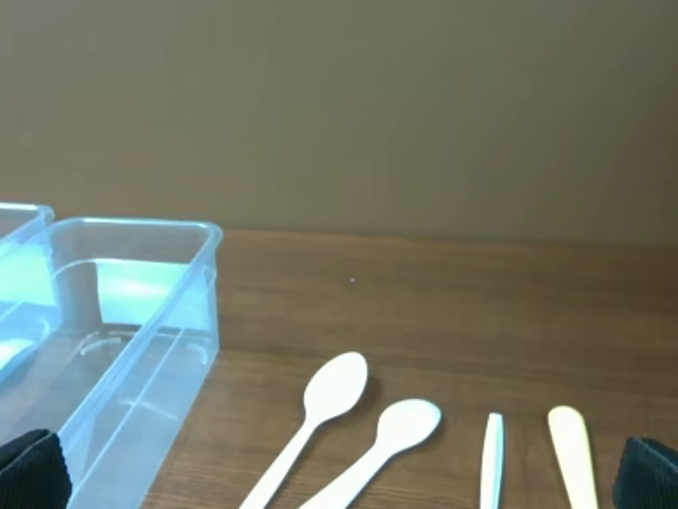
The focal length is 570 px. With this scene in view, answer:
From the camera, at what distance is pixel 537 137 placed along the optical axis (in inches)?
22.40

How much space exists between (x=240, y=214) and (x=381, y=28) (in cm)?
25.5

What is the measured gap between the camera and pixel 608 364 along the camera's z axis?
422 mm

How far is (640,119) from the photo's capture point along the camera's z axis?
54.8cm

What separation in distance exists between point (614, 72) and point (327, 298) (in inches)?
13.54

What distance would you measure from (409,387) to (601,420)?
0.127m

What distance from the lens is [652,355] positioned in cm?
43.4

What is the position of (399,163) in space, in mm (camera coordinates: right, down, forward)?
(64, -96, 601)

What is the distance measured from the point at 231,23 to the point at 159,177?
0.192 m

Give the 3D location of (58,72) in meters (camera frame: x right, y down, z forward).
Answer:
(-0.299, -0.194, 0.602)

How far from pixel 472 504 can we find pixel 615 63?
0.428 meters

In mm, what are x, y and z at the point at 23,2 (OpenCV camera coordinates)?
(-320, -256, 572)

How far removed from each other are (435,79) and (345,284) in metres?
0.220

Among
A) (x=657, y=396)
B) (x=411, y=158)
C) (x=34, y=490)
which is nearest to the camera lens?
(x=34, y=490)

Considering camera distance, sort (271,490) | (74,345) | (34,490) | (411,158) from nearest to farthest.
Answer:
(34,490) → (271,490) → (74,345) → (411,158)

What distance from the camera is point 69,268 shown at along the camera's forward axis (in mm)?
430

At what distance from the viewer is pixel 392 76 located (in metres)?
0.560

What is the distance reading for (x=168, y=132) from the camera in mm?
619

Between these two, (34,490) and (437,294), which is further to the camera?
(437,294)

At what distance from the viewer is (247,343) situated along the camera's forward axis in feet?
1.472

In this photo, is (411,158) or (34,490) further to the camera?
(411,158)

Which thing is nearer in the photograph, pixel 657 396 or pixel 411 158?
pixel 657 396

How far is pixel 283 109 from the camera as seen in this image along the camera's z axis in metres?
0.590
